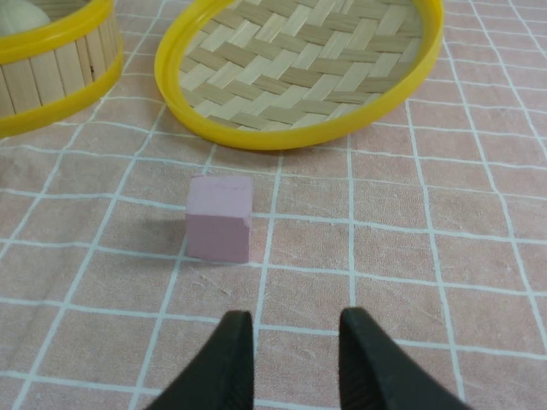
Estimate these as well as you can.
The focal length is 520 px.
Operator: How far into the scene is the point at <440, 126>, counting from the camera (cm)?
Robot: 40.3
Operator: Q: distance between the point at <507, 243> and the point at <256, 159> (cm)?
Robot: 16.9
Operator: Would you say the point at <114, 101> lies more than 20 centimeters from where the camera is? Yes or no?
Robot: Yes.
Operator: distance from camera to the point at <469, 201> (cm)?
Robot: 33.5
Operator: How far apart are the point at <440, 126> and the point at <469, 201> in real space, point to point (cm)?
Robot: 9.0
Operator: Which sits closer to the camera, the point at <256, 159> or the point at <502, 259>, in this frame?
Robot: point at <502, 259>
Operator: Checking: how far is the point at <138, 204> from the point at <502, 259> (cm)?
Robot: 21.8
